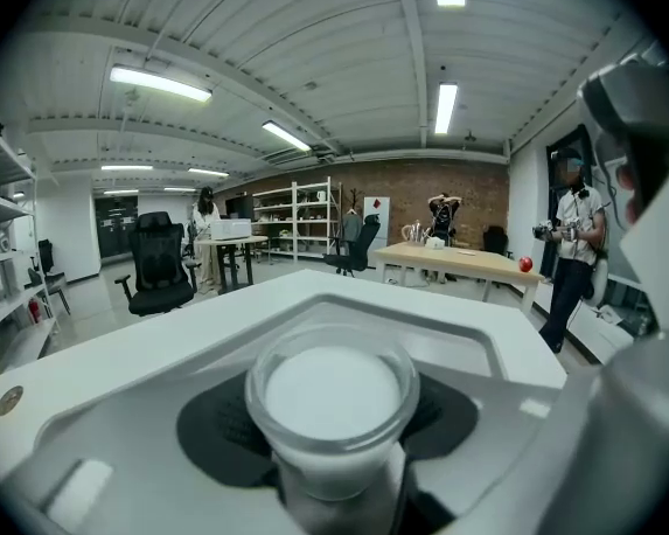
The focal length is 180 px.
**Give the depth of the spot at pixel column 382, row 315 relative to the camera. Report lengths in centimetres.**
Somewhere near 22.7cm.

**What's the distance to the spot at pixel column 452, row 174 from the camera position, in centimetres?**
About 269.8cm.

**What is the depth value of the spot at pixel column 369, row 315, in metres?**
It's roughly 0.231m from the lens.

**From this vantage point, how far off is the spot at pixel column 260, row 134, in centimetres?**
Close to 263.8cm.

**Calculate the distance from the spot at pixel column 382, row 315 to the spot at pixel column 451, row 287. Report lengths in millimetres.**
About 2734mm.

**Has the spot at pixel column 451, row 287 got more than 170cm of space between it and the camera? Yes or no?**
yes

